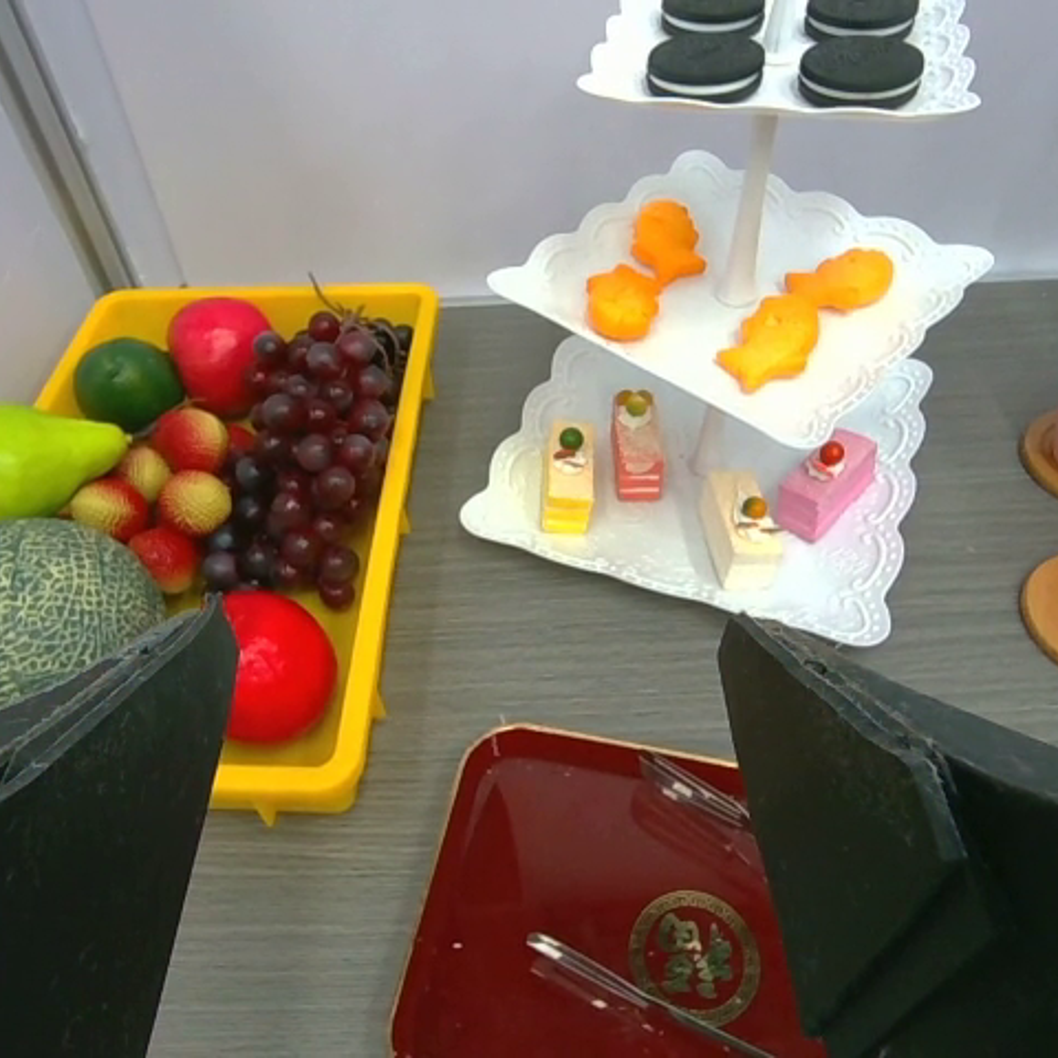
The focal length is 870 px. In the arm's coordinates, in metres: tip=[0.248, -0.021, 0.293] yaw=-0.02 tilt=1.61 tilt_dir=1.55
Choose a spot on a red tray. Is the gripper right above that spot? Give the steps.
Red tray: at (567, 847)
Spot straight below the gripper: (530, 1029)
Gap right in the image ≈ 0.019 m
Gap up in the image ≈ 0.075 m
Image right, in the arm's axes = (cos(yaw), sin(yaw)) = (cos(-0.02), sin(-0.02)) = (1.000, -0.020)
Image up, in the arm's axes = (-sin(yaw), cos(yaw)) = (0.020, 1.000)
Move = gap right × image right + gap up × image up = 0.019 × (1.000, -0.020) + 0.075 × (0.020, 1.000) = (0.021, 0.075) m
New position = tip + move = (0.248, -0.021) + (0.021, 0.075) = (0.269, 0.054) m
Distance to move = √(0.021² + 0.075²) = 0.078 m
Lined up (within 0.02 m)? 0.078 ≥ 0.02, so no
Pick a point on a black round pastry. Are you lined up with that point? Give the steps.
Black round pastry: at (849, 71)
Spot straight below the gripper: (530, 1029)
Gap right in the image ≈ 0.137 m
Gap up in the image ≈ 0.262 m
Image right, in the arm's axes = (cos(yaw), sin(yaw)) = (cos(-0.02), sin(-0.02)) = (1.000, -0.020)
Image up, in the arm's axes = (-sin(yaw), cos(yaw)) = (0.020, 1.000)
Move = gap right × image right + gap up × image up = 0.137 × (1.000, -0.020) + 0.262 × (0.020, 1.000) = (0.142, 0.259) m
New position = tip + move = (0.248, -0.021) + (0.142, 0.259) = (0.390, 0.238) m
Distance to move = √(0.142² + 0.259²) = 0.295 m
Lined up (within 0.02 m)? 0.295 ≥ 0.02, so no
